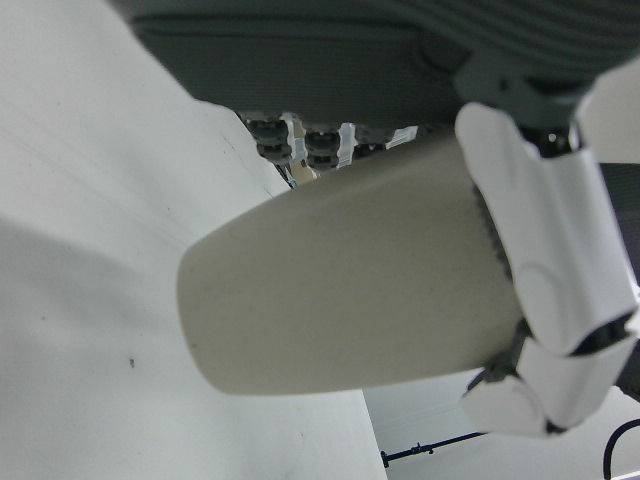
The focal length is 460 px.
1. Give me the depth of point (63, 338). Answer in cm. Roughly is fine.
28
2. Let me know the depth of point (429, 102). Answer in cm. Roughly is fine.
9
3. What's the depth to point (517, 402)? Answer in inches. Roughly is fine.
4
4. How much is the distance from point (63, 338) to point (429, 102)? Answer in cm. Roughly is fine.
28
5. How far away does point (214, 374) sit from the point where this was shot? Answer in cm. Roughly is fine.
14
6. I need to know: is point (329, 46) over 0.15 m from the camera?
no
